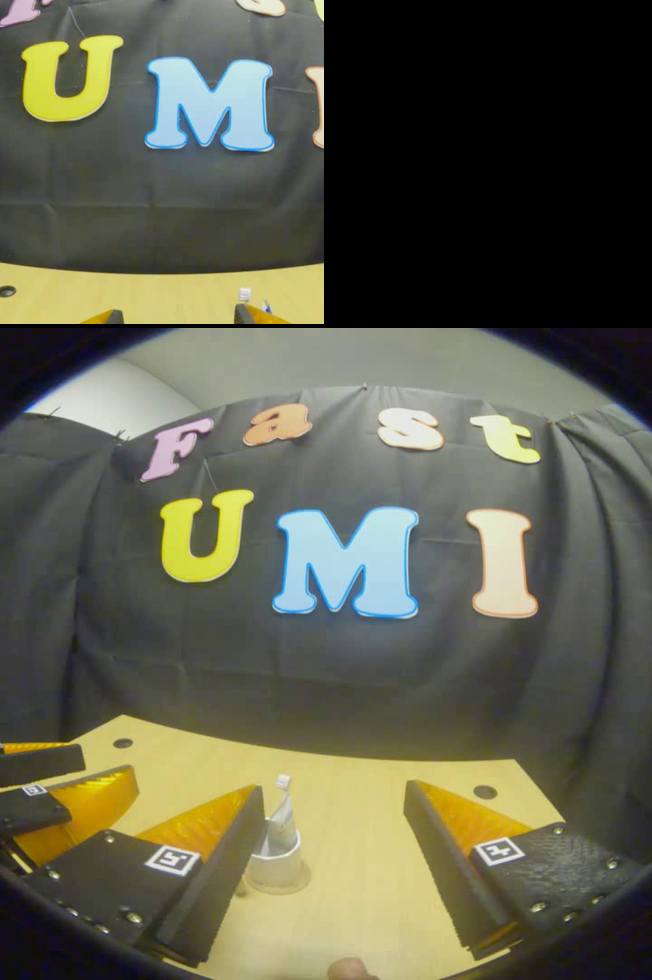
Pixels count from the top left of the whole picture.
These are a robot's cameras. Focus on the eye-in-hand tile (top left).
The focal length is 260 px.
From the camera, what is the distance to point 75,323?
0.384 meters

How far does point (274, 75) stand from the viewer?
25.34 inches

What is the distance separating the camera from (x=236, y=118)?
2.118 feet

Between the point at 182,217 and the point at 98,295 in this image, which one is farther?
the point at 182,217

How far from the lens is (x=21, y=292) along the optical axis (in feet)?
1.560

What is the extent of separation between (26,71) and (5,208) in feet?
1.533

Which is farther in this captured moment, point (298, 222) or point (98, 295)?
point (298, 222)

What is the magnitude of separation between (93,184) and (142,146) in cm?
17.2

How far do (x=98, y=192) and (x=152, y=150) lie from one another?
0.188m

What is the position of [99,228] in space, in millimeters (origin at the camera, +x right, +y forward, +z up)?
(-172, 664, -201)

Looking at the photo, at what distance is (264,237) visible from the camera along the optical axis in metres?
0.664

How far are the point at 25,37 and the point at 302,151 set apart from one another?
92.8cm

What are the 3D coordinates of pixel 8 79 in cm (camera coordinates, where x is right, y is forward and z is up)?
(-46.3, 64.8, 30.8)

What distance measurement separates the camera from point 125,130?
2.180 ft

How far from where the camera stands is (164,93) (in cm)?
65.3

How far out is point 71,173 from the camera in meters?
0.659

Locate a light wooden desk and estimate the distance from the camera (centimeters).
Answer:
(169, 299), 49.5 centimeters

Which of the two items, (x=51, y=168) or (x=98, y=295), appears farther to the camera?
(x=51, y=168)
